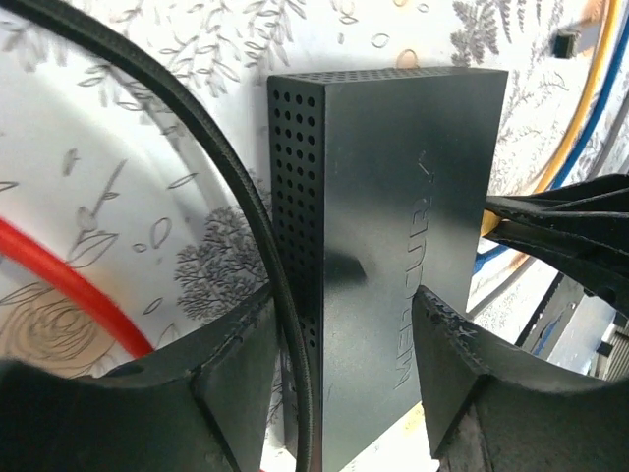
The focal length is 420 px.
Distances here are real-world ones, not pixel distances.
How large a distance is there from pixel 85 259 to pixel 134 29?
0.055m

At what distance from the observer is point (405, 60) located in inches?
6.23

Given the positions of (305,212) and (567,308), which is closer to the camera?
(305,212)

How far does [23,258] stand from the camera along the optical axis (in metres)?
0.097

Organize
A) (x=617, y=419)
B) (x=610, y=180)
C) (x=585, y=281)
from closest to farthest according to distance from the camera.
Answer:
(x=617, y=419), (x=585, y=281), (x=610, y=180)

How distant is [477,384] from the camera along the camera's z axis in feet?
0.222

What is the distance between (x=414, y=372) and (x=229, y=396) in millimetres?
134

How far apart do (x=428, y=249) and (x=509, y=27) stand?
0.402 feet

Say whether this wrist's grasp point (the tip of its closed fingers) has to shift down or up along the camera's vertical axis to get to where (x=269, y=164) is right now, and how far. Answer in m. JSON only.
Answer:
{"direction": "up", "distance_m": 0.043}

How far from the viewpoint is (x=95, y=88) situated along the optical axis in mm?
97

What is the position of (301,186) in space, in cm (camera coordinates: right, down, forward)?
(-0.4, -1.5, 12.7)

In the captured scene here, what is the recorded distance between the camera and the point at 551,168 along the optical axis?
295 millimetres

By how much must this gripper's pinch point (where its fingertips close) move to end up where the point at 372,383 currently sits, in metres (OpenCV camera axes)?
(0.013, 0.041, 0.024)

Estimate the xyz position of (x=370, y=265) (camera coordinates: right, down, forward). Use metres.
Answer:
(0.019, 0.010, 0.144)

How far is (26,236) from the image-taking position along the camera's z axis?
0.319 ft

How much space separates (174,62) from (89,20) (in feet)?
0.065

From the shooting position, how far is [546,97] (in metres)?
0.255

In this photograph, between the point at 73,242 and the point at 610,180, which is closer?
the point at 73,242

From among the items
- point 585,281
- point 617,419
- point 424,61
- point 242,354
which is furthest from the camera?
point 585,281

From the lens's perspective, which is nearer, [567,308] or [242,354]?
[242,354]

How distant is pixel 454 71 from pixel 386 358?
0.116 metres

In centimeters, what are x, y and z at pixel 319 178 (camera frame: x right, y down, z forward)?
(0.2, -1.6, 11.9)

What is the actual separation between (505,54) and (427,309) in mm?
157

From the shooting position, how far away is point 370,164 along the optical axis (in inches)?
5.00

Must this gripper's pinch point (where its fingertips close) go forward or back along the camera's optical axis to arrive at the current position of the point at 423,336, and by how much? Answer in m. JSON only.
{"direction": "back", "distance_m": 0.031}

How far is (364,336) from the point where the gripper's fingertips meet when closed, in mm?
21

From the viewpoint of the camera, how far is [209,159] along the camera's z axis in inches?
4.73
